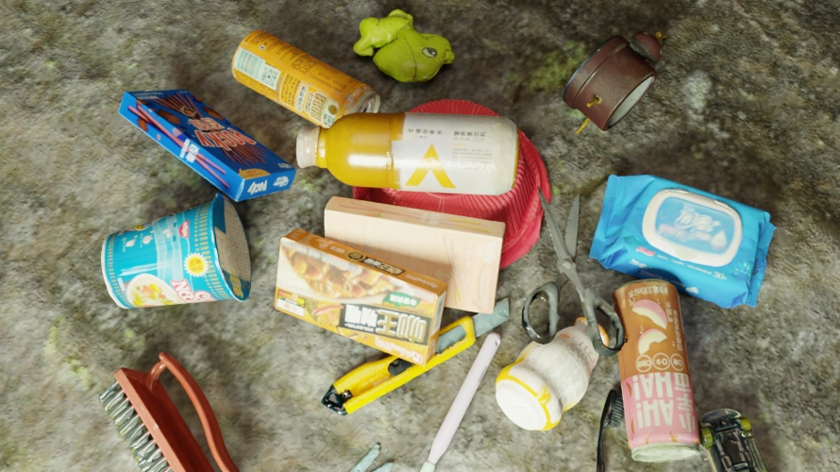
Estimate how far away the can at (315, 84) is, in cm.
86.3
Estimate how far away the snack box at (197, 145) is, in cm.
82.9
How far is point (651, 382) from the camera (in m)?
0.705
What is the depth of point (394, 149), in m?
0.713
